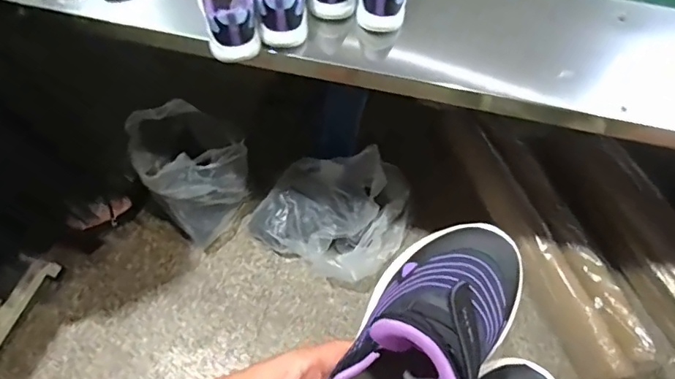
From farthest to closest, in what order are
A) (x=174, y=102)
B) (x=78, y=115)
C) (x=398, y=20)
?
(x=174, y=102) > (x=78, y=115) > (x=398, y=20)

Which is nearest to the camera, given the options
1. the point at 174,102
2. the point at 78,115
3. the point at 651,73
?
the point at 651,73

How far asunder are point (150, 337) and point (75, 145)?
19.96 inches

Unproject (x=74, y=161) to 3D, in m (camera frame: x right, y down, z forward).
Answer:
(-0.615, -0.067, 1.167)

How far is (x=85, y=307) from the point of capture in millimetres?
1285

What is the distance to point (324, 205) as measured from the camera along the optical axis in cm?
131.5

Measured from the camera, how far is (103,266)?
1.339 meters

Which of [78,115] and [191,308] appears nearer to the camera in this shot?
[78,115]

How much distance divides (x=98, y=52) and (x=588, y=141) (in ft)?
4.156

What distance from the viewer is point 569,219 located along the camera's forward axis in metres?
1.317

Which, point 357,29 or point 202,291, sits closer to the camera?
point 357,29

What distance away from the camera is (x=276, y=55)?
2.442 feet

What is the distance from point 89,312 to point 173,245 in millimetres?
256

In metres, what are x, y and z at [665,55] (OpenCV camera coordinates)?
(0.591, -0.243, 0.868)

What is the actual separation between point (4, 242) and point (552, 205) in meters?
1.338

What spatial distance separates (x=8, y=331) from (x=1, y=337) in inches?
1.07

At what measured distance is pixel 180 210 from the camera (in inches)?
48.78

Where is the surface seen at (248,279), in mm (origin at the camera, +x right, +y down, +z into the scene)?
(-236, 236, 1327)

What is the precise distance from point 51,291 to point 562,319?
1.275 m

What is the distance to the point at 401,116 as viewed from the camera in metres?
1.427

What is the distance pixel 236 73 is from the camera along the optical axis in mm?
1298

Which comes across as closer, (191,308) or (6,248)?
(6,248)

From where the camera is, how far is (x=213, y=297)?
130.5cm
